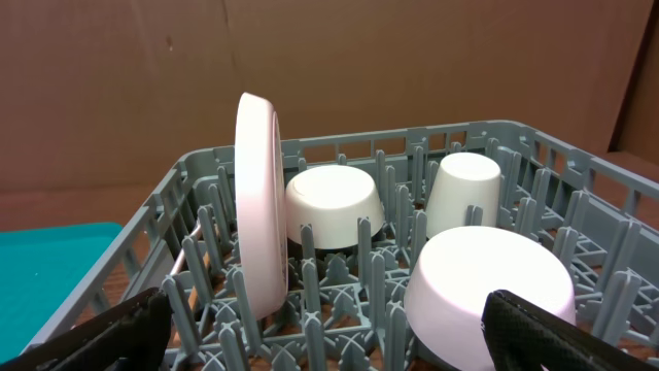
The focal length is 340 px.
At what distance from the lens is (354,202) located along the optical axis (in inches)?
12.94

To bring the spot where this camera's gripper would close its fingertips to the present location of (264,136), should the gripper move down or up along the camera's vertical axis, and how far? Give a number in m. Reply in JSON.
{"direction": "up", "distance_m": 0.068}

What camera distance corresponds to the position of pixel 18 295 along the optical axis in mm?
379

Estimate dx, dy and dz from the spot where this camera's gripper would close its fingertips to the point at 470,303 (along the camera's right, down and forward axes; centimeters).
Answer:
(8.7, 3.7, 10.5)

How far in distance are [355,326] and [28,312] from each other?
0.348 meters

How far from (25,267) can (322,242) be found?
397 mm

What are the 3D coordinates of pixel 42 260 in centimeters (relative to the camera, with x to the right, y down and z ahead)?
(-37.4, 10.0, 43.6)

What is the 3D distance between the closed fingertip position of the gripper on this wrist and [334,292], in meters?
0.233

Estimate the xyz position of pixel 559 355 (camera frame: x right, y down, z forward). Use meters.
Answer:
(0.046, 0.034, 0.066)

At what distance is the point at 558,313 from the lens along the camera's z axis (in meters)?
0.192

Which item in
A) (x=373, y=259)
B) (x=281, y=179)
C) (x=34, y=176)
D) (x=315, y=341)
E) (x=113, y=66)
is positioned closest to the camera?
(x=315, y=341)

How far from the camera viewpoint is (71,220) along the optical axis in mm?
538

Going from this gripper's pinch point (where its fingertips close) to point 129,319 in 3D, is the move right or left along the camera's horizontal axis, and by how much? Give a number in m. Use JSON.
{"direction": "left", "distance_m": 0.045}

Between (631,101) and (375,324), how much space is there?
2.027 feet

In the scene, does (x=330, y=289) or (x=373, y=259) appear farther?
(x=330, y=289)

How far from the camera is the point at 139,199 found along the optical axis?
0.589 m

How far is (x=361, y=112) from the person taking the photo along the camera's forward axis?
581 mm

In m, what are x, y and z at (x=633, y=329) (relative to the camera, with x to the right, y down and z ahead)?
(0.259, 0.122, 0.280)

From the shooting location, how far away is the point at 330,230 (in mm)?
327

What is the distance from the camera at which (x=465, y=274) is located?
0.219 m

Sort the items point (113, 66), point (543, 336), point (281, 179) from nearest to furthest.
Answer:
point (543, 336), point (281, 179), point (113, 66)

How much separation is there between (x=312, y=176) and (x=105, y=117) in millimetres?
449

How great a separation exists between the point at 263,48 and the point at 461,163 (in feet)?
1.215

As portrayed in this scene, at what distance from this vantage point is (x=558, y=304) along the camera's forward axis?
0.645ft

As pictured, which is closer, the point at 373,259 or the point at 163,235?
the point at 373,259

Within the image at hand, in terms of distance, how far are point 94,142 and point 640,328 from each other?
0.793 m
